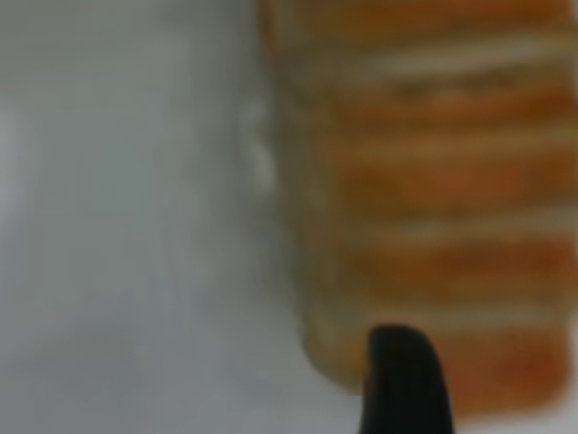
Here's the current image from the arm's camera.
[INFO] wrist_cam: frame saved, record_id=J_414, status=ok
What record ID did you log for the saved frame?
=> The record ID is J_414.
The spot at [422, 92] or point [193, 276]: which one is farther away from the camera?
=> point [193, 276]
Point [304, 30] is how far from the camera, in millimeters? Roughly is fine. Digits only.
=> 197
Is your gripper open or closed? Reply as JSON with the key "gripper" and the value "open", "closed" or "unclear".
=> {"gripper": "unclear"}
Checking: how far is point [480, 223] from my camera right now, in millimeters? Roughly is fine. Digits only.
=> 193
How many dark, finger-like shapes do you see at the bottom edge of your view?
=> There is one dark, finger-like shape at the bottom edge.
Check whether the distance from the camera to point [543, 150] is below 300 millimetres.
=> yes
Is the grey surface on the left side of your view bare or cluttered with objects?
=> The grey surface on the left looks bare.
